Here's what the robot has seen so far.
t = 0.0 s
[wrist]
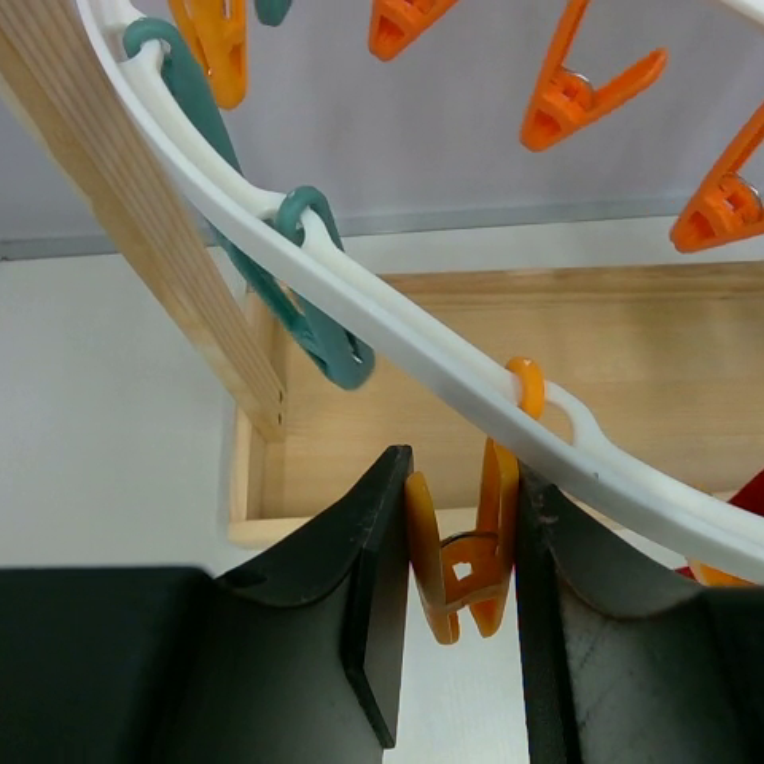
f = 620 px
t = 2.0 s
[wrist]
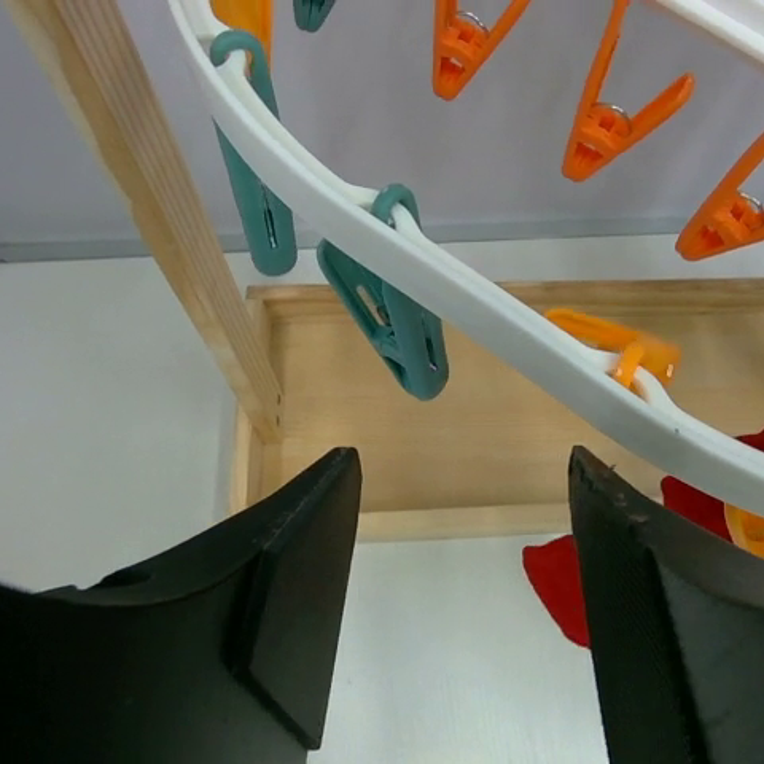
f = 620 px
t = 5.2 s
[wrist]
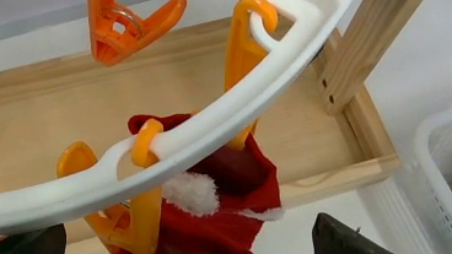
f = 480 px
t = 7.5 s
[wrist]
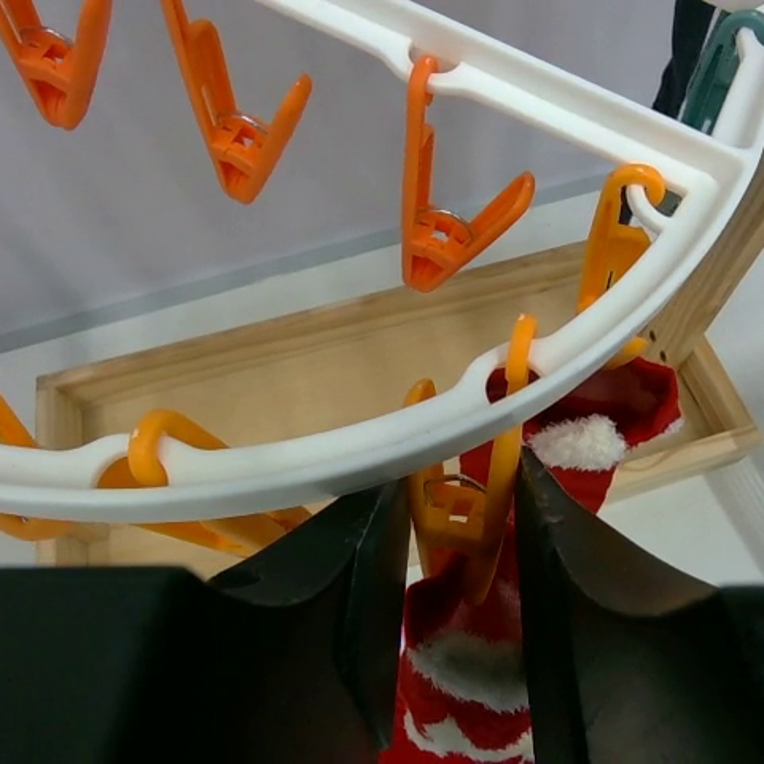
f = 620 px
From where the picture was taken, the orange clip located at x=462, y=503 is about 5.2 inches away.
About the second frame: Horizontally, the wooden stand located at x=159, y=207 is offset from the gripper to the left.
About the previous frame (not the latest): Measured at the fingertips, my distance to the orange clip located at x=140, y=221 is 0.6 inches.
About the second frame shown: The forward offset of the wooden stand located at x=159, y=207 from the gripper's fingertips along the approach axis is 6.2 inches.
